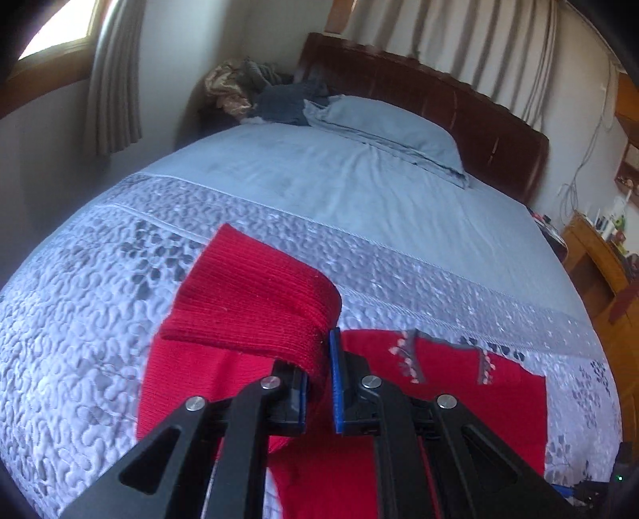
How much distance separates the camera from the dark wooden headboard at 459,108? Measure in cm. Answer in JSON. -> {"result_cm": 104.3}
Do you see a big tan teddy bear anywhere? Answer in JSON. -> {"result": false}
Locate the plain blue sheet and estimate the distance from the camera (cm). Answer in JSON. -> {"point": [359, 188], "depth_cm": 66.8}
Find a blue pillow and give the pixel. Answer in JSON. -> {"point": [399, 128]}
